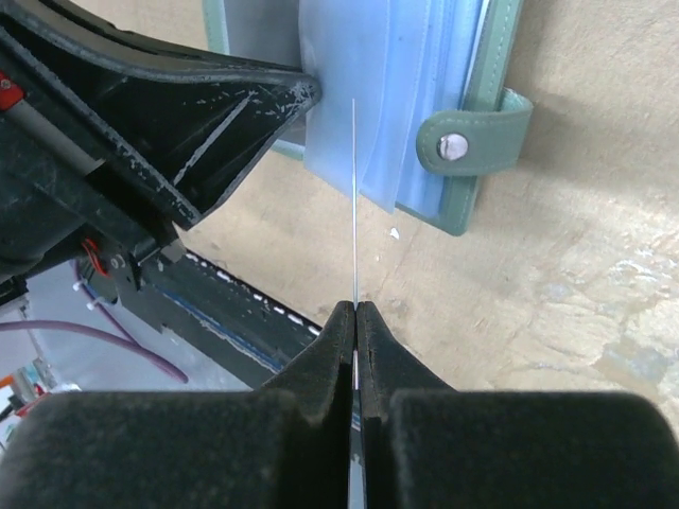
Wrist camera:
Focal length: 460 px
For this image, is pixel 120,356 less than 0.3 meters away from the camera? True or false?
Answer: False
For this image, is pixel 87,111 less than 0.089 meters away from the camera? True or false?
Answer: False
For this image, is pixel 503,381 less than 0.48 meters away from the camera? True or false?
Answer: True
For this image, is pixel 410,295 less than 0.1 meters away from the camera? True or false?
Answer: False
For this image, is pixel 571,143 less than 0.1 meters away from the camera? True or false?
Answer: False
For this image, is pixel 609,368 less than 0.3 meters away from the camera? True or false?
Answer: True
